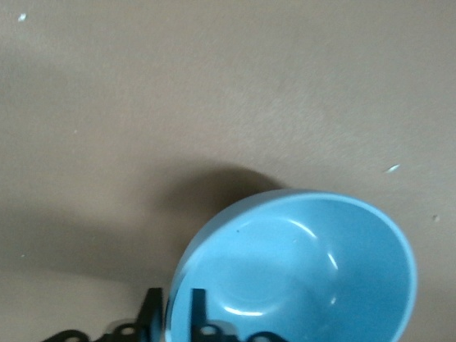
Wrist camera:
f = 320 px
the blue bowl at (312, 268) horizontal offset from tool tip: Right: 8 cm.
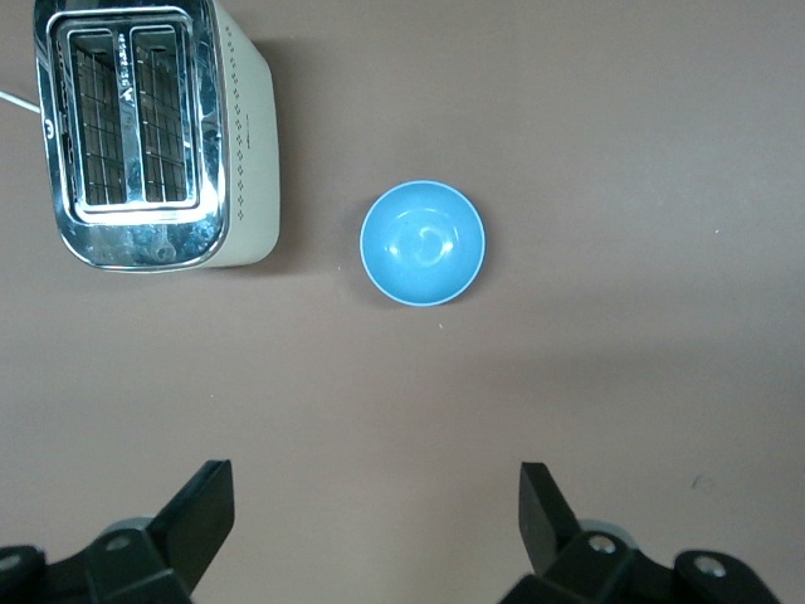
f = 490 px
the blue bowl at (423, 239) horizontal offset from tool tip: Right: 3 cm.
